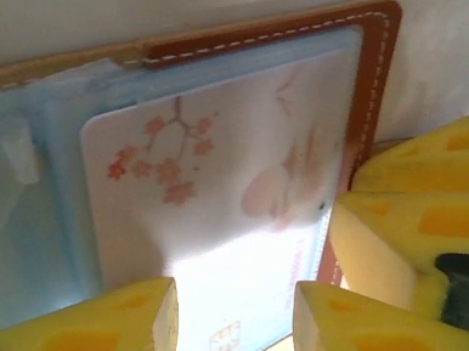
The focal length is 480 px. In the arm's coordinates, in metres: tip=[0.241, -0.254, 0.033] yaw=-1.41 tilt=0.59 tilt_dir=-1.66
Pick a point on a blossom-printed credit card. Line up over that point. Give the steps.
Blossom-printed credit card: pixel (212, 179)
Going straight down, the gripper lands at: (202, 257)
Error right in the image ~ 0.003 m
Error up in the image ~ 0.020 m
Image right, in the arm's axes = (cos(yaw), sin(yaw)) = (cos(-1.41), sin(-1.41)) = (0.160, -0.987)
Image up, in the arm's axes = (-sin(yaw), cos(yaw)) = (0.987, 0.160)
Move = error right * image right + error up * image up = 0.003 * (0.160, -0.987) + 0.020 * (0.987, 0.160) = (0.020, 0.000) m
Goal = tip + move = (0.241, -0.254) + (0.020, 0.000) = (0.261, -0.254) m
Distance to move = sqrt(0.020**2 + 0.000**2) = 0.02000 m
Already lined up (within 0.02 m)? 0.02000 >= 0.02, so no
